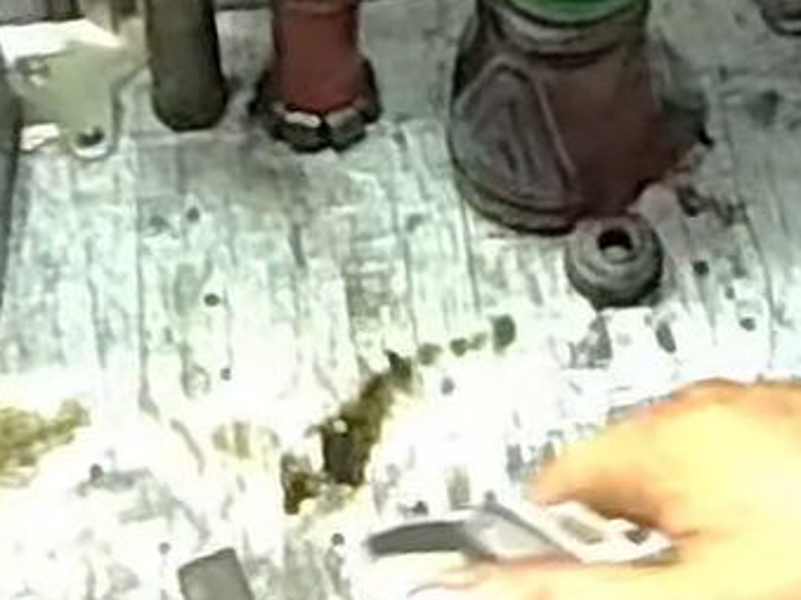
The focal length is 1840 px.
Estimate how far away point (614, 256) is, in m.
0.735
